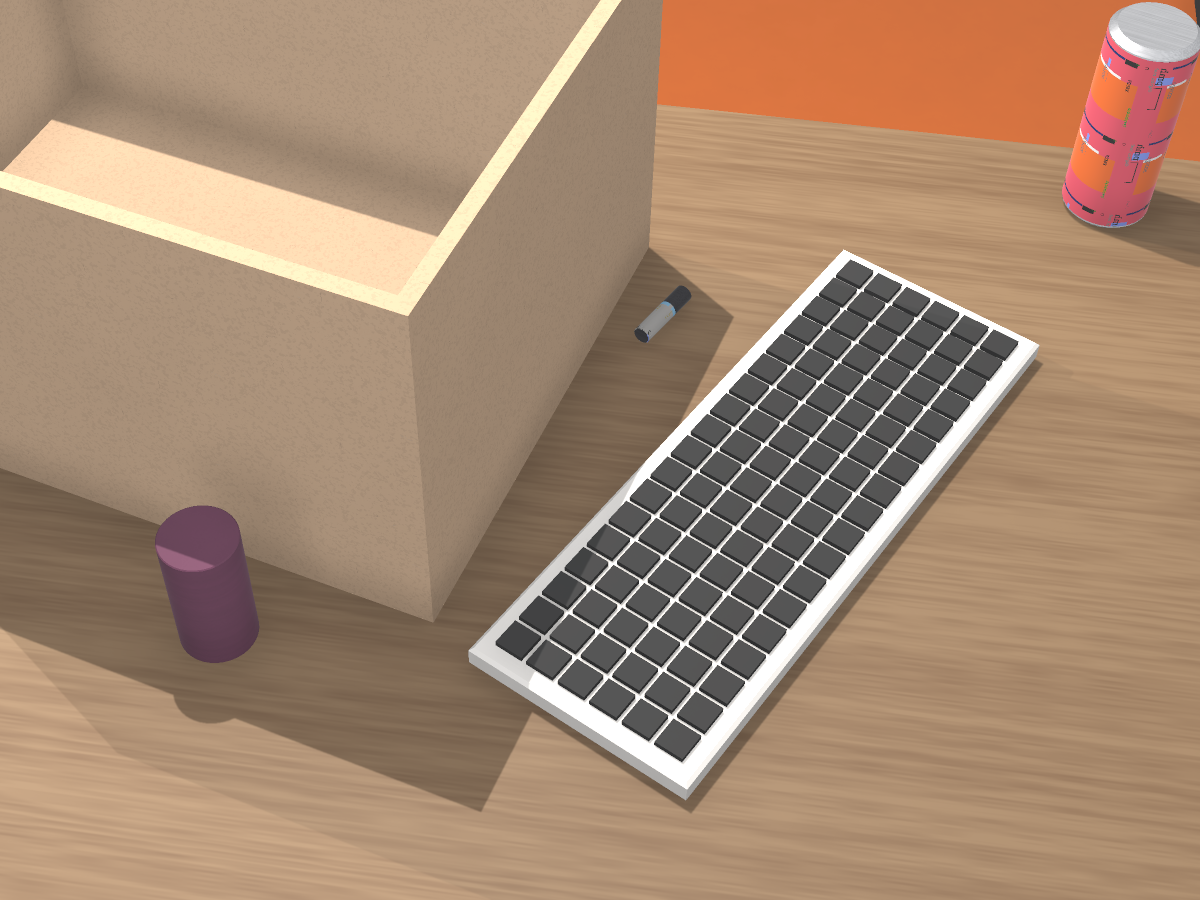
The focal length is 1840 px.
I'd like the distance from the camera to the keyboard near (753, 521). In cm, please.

95.3 cm.

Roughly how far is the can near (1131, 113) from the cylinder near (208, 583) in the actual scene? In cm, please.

58.7 cm.

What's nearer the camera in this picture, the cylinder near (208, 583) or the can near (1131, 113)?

The cylinder.

